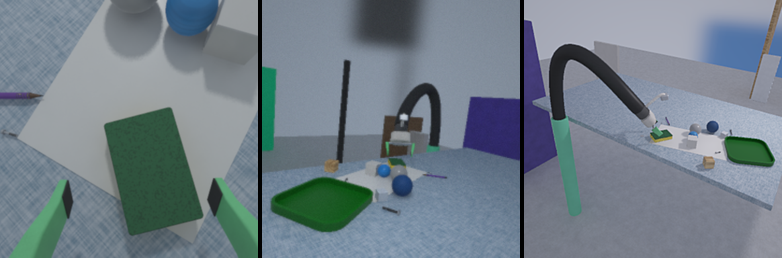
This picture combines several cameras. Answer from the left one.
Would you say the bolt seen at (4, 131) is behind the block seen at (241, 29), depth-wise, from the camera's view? Yep
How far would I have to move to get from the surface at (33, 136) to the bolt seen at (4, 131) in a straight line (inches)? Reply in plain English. Close to 1.2 in.
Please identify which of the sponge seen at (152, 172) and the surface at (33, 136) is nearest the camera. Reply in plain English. I'd say the sponge seen at (152, 172).
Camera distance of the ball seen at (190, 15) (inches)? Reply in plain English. Close to 7.5 in.
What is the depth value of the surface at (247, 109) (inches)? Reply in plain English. Estimated at 8.4 in.
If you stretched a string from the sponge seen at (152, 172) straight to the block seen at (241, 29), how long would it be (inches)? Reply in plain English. Approximately 5.7 in.
